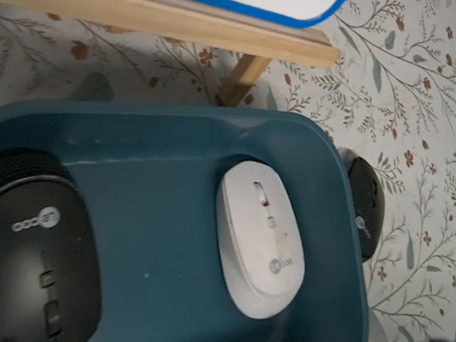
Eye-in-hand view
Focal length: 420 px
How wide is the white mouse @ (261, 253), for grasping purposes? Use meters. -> 0.058 meters.
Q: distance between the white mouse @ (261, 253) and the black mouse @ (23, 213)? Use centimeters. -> 14.7 centimeters.
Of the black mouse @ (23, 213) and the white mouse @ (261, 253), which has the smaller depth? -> The black mouse.
